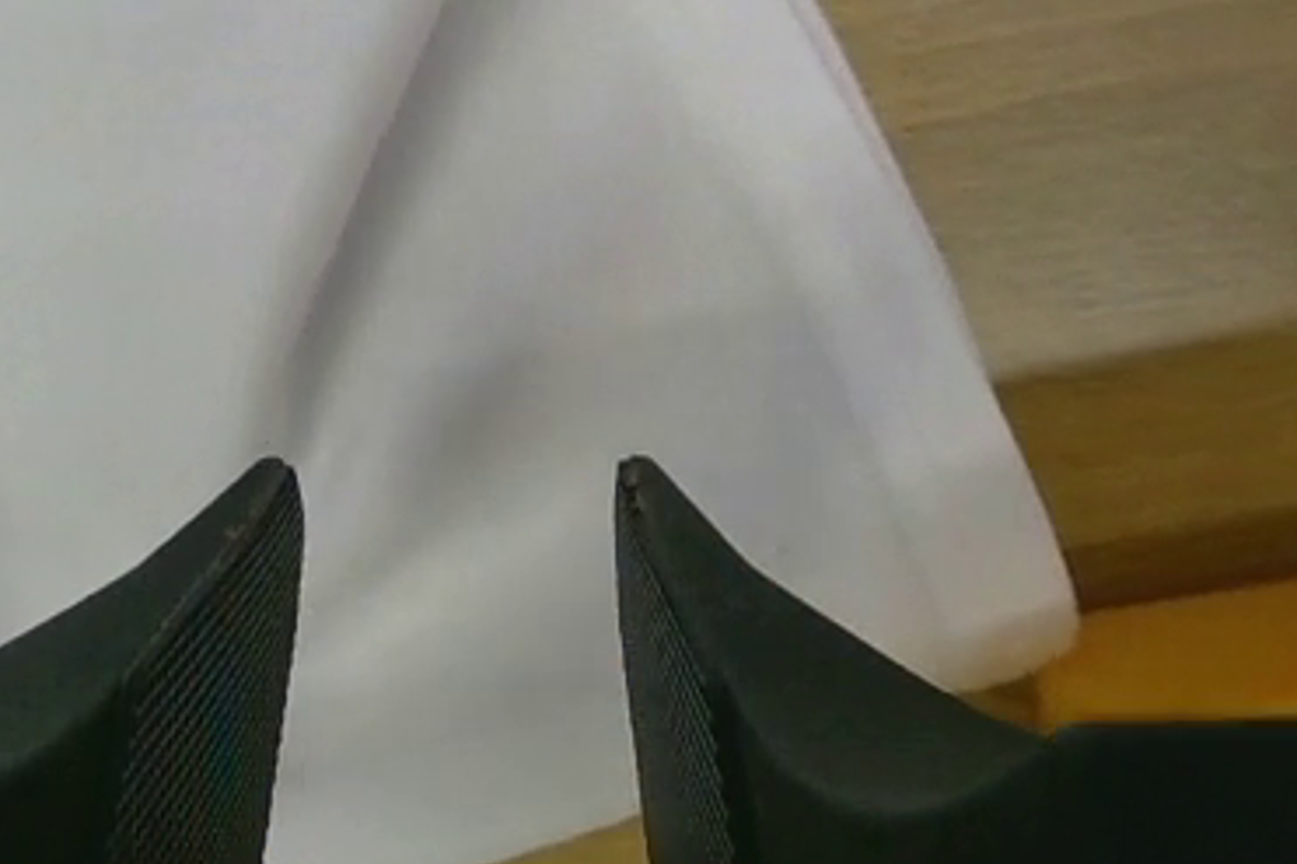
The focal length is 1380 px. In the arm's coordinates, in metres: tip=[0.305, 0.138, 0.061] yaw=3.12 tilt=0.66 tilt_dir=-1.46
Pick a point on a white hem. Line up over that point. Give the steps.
White hem: at (533, 232)
Where the gripper would land: (494, 379)
Error right in the picture ≈ 0.006 m
Error up in the picture ≈ 0.021 m
Picture right, in the arm's axes = (cos(yaw), sin(yaw)) = (cos(3.12), sin(3.12)) = (-1.000, 0.022)
Picture up, in the arm's axes = (-sin(yaw), cos(yaw)) = (-0.022, -1.000)
Move = error right · picture right + error up · picture up = 0.006 · (-1.000, 0.022) + 0.021 · (-0.022, -1.000) = (-0.006, -0.021) m
New position = tip + move = (0.305, 0.138) + (-0.006, -0.021) = (0.299, 0.117) m
Distance to move = √((-0.006)² + (-0.021)²) = 0.022 m
Lined up already (within 0.02 m)? 0.022 ≥ 0.02, so no
